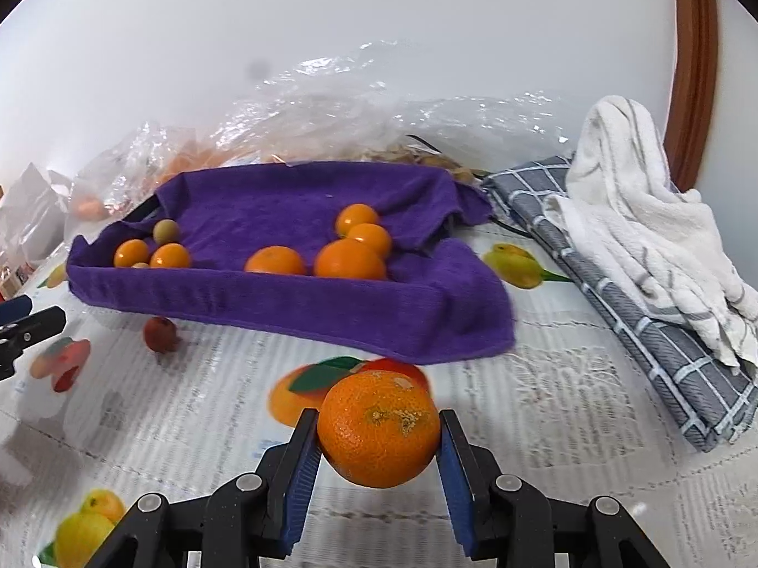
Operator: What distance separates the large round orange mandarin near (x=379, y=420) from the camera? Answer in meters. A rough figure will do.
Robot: I'd estimate 0.10 meters.
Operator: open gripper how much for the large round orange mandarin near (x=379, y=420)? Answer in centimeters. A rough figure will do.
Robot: My estimate is 4 centimeters.
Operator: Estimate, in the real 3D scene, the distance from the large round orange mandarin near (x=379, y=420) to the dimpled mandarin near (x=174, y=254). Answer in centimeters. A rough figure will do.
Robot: Just about 21 centimeters.
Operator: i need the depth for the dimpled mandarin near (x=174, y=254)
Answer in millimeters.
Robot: Approximately 221 millimeters.
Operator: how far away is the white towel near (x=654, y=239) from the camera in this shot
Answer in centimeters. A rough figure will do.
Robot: 18 centimeters or so.
